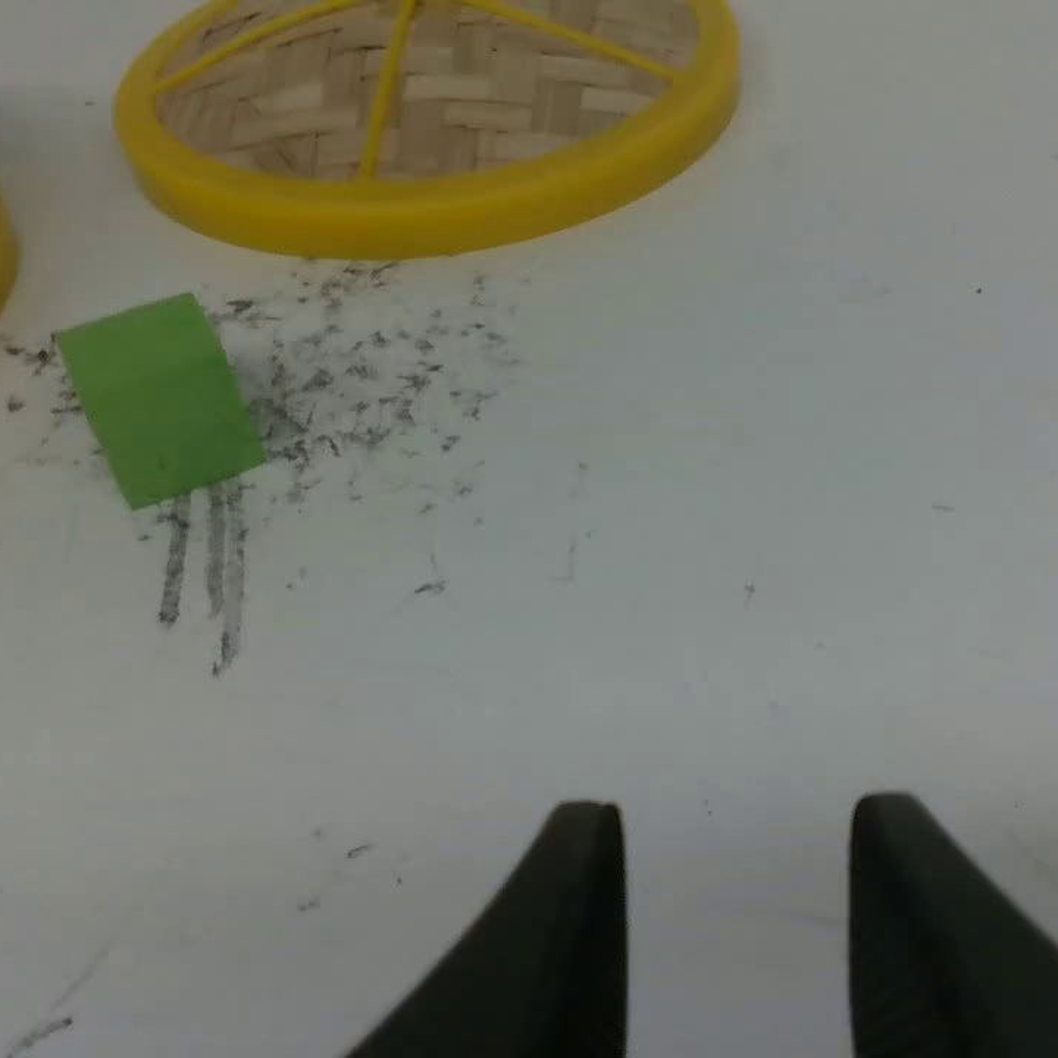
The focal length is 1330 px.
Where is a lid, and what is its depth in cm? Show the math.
Position in the image: (431, 118)
Edge pixels: (116, 130), (723, 130)
Size in the image = 723 − 116 = 607 px
True size ≈ 20.5 cm
Depth = focal length × true size ÷ size in the image = 1330 × 20.5 ÷ 607 = 44.9 cm
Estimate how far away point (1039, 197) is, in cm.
41.3
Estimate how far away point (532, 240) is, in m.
0.416
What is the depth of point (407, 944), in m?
0.239
